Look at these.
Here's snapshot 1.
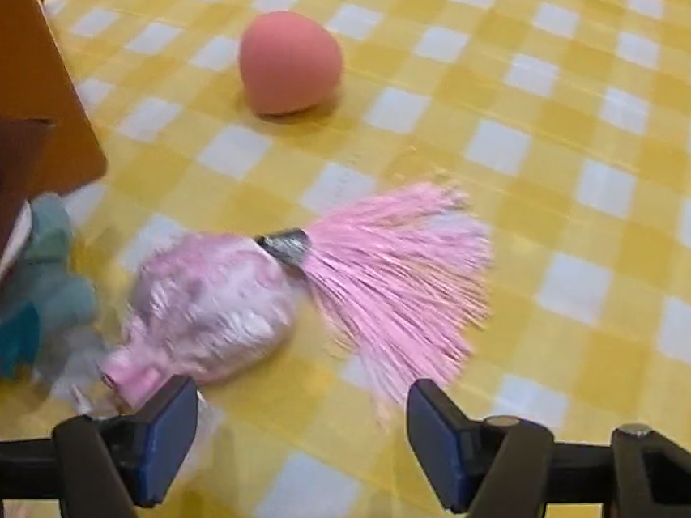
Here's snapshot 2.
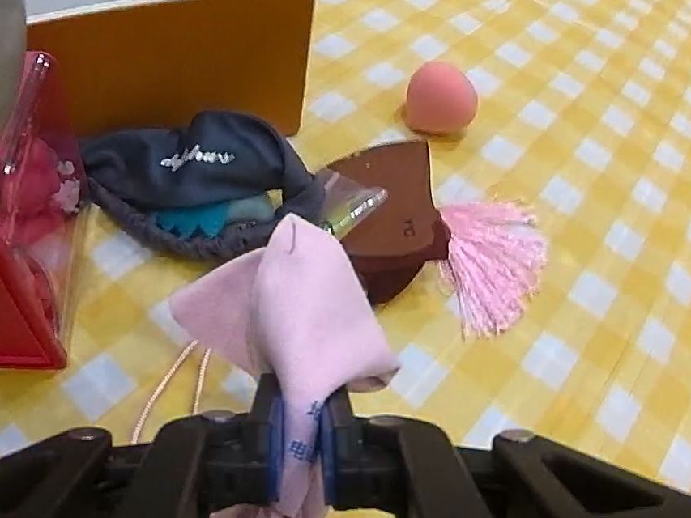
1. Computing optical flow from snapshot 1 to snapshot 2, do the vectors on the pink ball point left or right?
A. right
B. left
A
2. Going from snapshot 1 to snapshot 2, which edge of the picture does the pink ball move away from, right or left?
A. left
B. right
A
